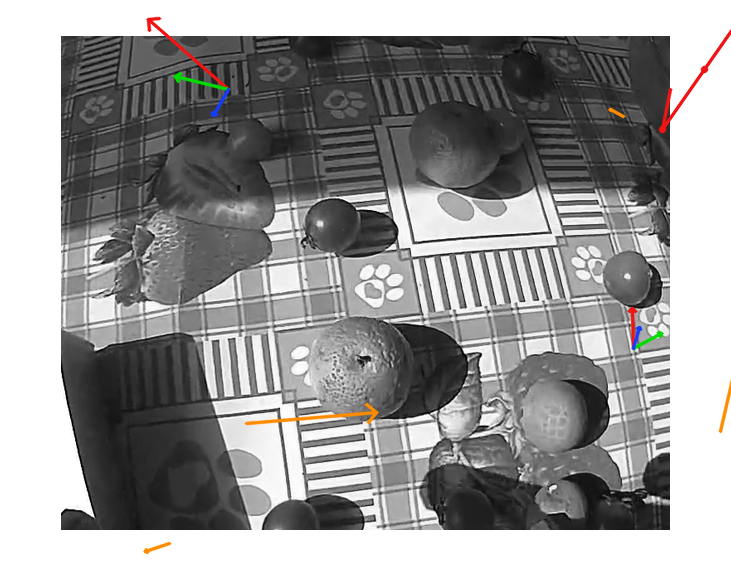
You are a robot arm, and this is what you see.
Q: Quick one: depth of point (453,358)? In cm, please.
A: 19.9 cm
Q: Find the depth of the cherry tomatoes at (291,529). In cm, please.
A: 15.9 cm
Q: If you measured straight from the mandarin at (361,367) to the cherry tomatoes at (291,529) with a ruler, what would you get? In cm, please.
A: 6.1 cm
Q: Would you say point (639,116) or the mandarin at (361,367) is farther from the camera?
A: Point (639,116)
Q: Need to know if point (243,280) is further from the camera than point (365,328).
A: Yes
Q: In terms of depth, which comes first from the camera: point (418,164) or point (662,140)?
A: Point (418,164)
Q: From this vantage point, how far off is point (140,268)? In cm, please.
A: 20.5 cm
